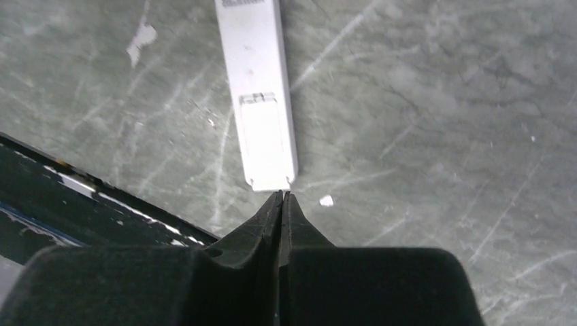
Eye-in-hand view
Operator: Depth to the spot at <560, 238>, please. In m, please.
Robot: Around 0.204 metres
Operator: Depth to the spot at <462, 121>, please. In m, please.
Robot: Around 0.191 metres
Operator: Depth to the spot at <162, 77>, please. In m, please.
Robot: Around 0.213 metres
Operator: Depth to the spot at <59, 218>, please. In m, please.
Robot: Around 0.267 metres
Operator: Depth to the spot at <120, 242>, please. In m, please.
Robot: Around 0.265 metres
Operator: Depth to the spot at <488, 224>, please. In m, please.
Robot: Around 0.209 metres
